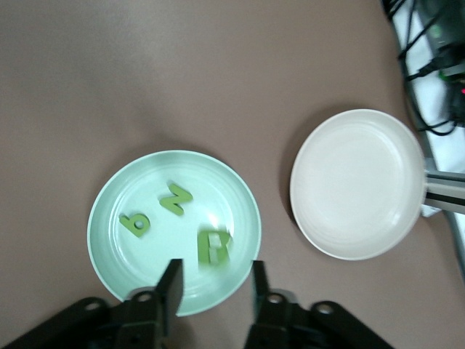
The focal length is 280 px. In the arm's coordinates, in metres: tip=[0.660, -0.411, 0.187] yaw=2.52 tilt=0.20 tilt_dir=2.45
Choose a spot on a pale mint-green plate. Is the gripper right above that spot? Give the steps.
Pale mint-green plate: at (109, 218)
Spot straight below the gripper: (196, 214)
Gap right in the picture ≈ -0.098 m
Gap up in the picture ≈ 0.003 m
Picture right, in the arm's axes = (cos(yaw), sin(yaw)) = (cos(2.52), sin(2.52)) = (-0.813, 0.582)
Picture up, in the arm's axes = (-sin(yaw), cos(yaw)) = (-0.582, -0.813)
Move = gap right × picture right + gap up × picture up = -0.098 × (-0.813, 0.582) + 0.003 × (-0.582, -0.813) = (0.078, -0.059) m
Target = tip + move = (0.660, -0.411) + (0.078, -0.059) = (0.738, -0.470) m
Distance to move = √(0.078² + (-0.059)²) = 0.098 m
Lined up (within 0.02 m)? 0.098 ≥ 0.02, so no
